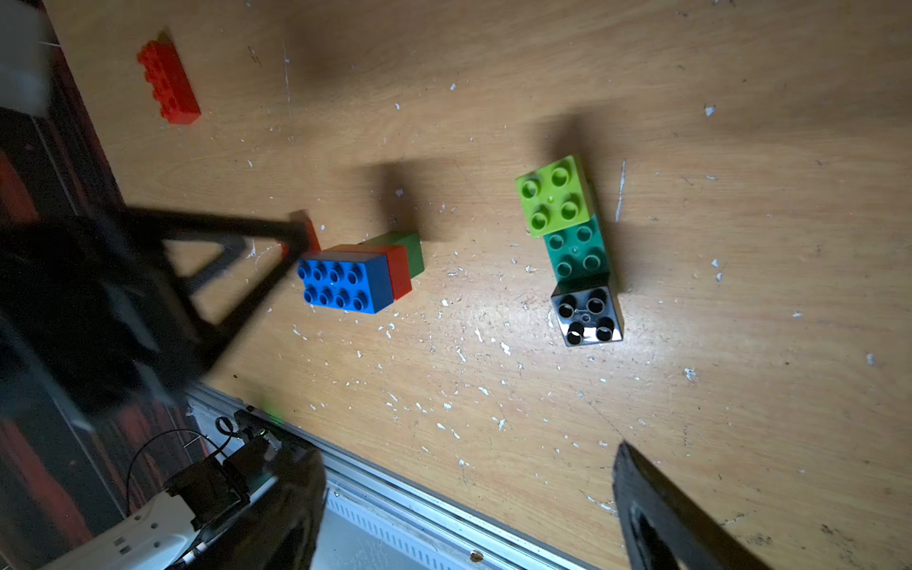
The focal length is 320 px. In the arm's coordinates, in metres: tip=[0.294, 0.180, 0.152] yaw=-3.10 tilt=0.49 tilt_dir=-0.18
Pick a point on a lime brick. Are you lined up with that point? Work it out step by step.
Lime brick: at (554, 195)
Going straight down, the gripper lands at: (563, 290)
Offset right in the picture ≈ -0.004 m
Offset up in the picture ≈ 0.062 m
Picture right, in the arm's axes = (cos(yaw), sin(yaw)) = (cos(-3.10), sin(-3.10)) = (-0.999, -0.042)
Picture up, in the arm's axes = (-sin(yaw), cos(yaw)) = (0.042, -0.999)
Move = offset right * picture right + offset up * picture up = -0.004 * (-0.999, -0.042) + 0.062 * (0.042, -0.999) = (0.007, -0.062) m
New position = tip + move = (0.294, 0.180) + (0.007, -0.062) = (0.301, 0.118) m
Distance to move = sqrt(0.007^2 + (-0.062)^2) = 0.062 m
Lined up (within 0.02 m)? 0.062 >= 0.02, so no
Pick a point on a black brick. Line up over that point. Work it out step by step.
Black brick: at (587, 317)
Going straight down, the gripper lands at: (563, 290)
Offset right in the picture ≈ 0.020 m
Offset up in the picture ≈ 0.003 m
Picture right, in the arm's axes = (cos(yaw), sin(yaw)) = (cos(-3.10), sin(-3.10)) = (-0.999, -0.042)
Picture up, in the arm's axes = (-sin(yaw), cos(yaw)) = (0.042, -0.999)
Move = offset right * picture right + offset up * picture up = 0.020 * (-0.999, -0.042) + 0.003 * (0.042, -0.999) = (-0.020, -0.004) m
New position = tip + move = (0.294, 0.180) + (-0.020, -0.004) = (0.274, 0.176) m
Distance to move = sqrt((-0.020)^2 + (-0.004)^2) = 0.02040 m
Lined up before the move (within 0.02 m)? 0.02040 >= 0.02, so no
